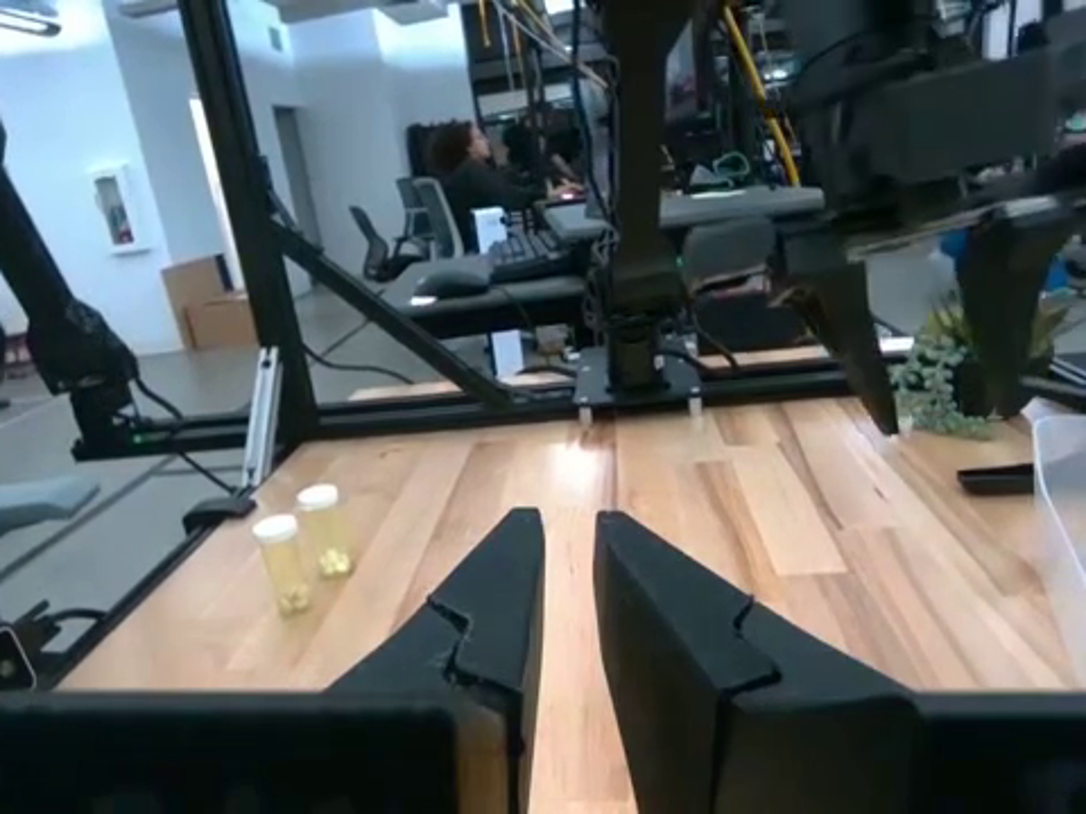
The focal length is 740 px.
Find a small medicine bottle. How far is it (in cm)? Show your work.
Position in the image: (317, 498)
Opposite edges: (315, 487), (337, 575)
Span in pixels = √((337 - 315)² + (575 - 487)²) = 91 px
Physical span ≈ 6.4 cm
Depth = focal length × physical span / span in pixels = 740 × 6.4 / 91 = 52.0 cm
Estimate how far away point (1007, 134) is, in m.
0.239
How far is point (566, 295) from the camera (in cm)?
110.4
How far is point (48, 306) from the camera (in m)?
0.726
